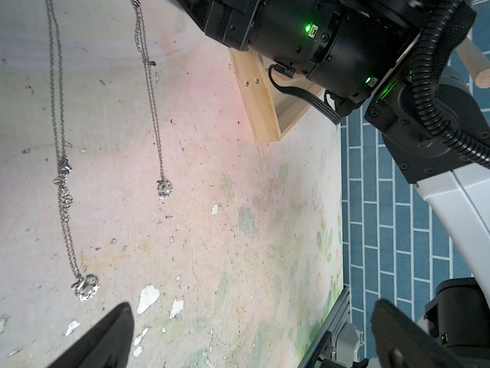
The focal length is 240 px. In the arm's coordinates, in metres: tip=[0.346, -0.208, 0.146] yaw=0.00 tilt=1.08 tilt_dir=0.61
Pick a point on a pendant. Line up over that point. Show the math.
Pendant: at (85, 288)
Going straight down, the gripper lands at: (91, 251)
Error right in the picture: about -0.002 m
Error up in the picture: about -0.023 m
Picture right, in the arm's axes = (cos(yaw), sin(yaw)) = (cos(0.00), sin(0.00)) = (1.000, 0.000)
Picture up, in the arm's axes = (-sin(yaw), cos(yaw)) = (0.000, 1.000)
Move = error right * picture right + error up * picture up = -0.002 * (1.000, 0.000) + (-0.023) * (0.000, 1.000) = (-0.002, -0.023) m
New position = tip + move = (0.346, -0.208) + (-0.002, -0.023) = (0.344, -0.231) m
Length of the move = sqrt((-0.002)^2 + (-0.023)^2) = 0.023 m
Lined up before moving (within 0.02 m)? 0.023 >= 0.02, so no
